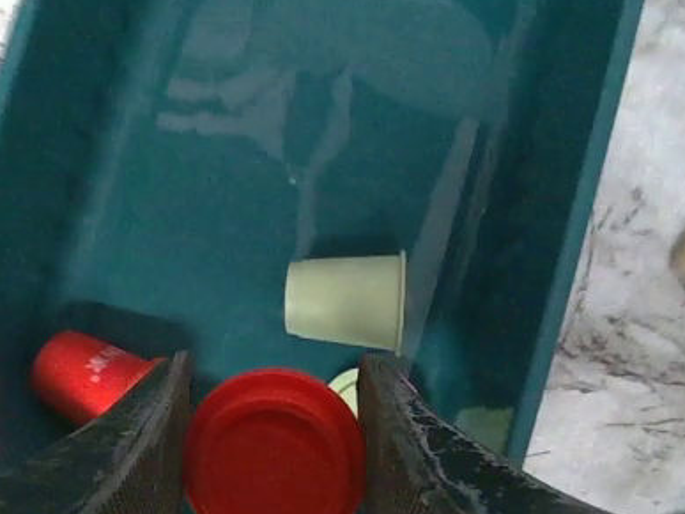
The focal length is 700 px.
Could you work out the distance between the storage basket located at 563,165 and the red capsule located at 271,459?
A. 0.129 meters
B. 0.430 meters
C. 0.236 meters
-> A
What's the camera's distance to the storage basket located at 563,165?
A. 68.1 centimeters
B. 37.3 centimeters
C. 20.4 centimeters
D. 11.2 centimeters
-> C
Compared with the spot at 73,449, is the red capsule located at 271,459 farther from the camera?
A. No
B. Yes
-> B
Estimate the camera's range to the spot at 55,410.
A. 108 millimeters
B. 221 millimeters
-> B
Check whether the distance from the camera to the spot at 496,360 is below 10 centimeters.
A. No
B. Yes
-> A
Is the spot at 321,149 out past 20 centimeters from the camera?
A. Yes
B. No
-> A
